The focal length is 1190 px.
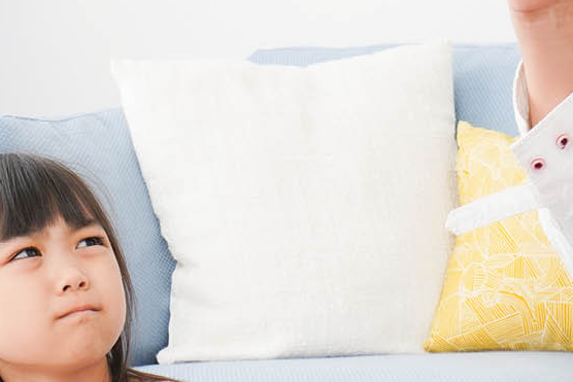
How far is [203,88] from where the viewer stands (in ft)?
6.34

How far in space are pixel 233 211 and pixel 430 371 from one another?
44 centimetres

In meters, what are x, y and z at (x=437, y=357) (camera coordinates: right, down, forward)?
(0.22, 0.24, 1.70)

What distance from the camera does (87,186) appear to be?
4.35 feet

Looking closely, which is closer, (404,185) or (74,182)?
(74,182)

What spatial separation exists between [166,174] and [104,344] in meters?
0.69

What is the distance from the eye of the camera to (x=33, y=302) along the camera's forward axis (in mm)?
1199

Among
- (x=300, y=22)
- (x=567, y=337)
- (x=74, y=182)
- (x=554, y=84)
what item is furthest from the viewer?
(x=300, y=22)

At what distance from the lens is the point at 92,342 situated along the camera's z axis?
120cm

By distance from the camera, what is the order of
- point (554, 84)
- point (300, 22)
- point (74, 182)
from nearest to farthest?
point (554, 84), point (74, 182), point (300, 22)

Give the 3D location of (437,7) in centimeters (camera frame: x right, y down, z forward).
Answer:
(32, -39, 248)

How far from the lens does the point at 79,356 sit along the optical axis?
3.92ft

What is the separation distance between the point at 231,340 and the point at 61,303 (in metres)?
0.62

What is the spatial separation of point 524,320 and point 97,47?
1.50 meters

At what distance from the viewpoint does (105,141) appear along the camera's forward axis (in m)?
1.89

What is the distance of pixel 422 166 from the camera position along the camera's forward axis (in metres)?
1.91

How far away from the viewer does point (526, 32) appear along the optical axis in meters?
0.98

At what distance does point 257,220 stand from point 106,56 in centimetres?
120

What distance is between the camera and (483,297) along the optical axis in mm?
1769

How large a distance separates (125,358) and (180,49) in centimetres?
155

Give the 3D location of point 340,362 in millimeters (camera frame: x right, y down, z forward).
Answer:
(76, 241, 1664)

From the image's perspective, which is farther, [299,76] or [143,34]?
[143,34]

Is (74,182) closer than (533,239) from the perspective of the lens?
Yes
